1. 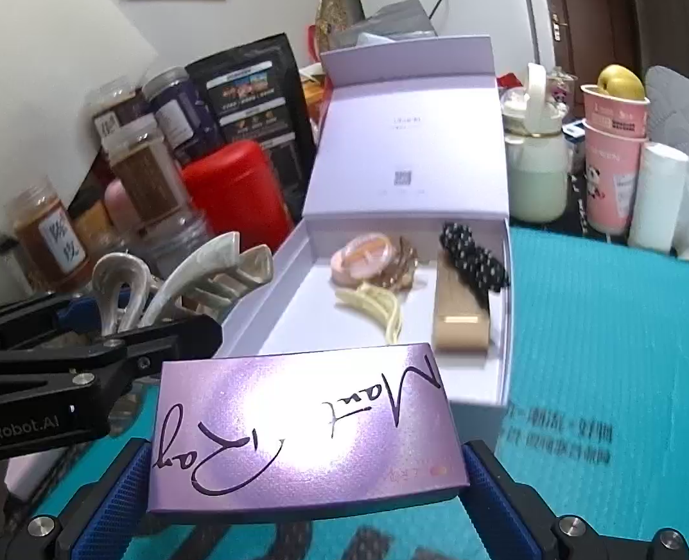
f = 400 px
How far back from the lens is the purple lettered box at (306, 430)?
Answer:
The camera sees the purple lettered box at (306, 430) at a depth of 10 cm.
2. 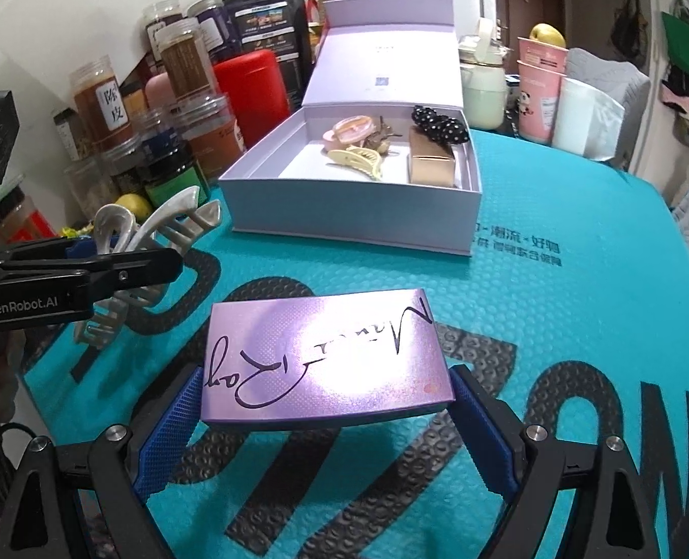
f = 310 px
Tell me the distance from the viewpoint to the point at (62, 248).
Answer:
The depth at the point at (62, 248) is 14 cm.
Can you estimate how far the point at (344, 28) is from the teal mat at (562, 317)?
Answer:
The direct distance between the teal mat at (562, 317) and the point at (344, 28) works out to 55 cm.
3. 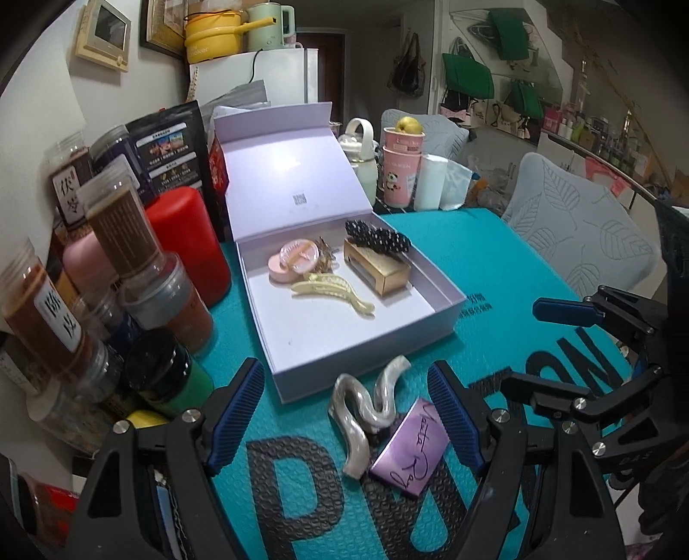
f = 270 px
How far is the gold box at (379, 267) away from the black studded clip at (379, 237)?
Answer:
As the crow flies, the gold box at (379, 267) to the black studded clip at (379, 237) is 4 cm.
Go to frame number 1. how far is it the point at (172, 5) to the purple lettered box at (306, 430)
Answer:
The 3D distance between the point at (172, 5) and the purple lettered box at (306, 430) comes to 70 cm.
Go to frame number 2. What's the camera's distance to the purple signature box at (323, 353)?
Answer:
Measured from the camera, the purple signature box at (323, 353) is 11 cm away.
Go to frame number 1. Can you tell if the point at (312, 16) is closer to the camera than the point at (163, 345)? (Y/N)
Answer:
N
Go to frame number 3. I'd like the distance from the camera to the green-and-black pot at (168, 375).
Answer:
From the look of it, the green-and-black pot at (168, 375) is 18 cm from the camera.
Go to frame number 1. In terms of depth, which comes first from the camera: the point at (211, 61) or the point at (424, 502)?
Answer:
Comparing the point at (211, 61) and the point at (424, 502), the smaller distance from the camera belongs to the point at (424, 502).
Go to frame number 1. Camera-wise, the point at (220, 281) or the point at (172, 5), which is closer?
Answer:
Comparing the point at (220, 281) with the point at (172, 5), the nearer to the camera is the point at (220, 281).
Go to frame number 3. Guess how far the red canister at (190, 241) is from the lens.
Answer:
The image puts the red canister at (190, 241) at a depth of 27 cm.
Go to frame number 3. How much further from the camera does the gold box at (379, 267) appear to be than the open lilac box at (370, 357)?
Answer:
Depth-wise, the gold box at (379, 267) exceeds the open lilac box at (370, 357) by 8 cm.
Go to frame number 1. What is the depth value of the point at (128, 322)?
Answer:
In camera coordinates, the point at (128, 322) has a depth of 15 cm.
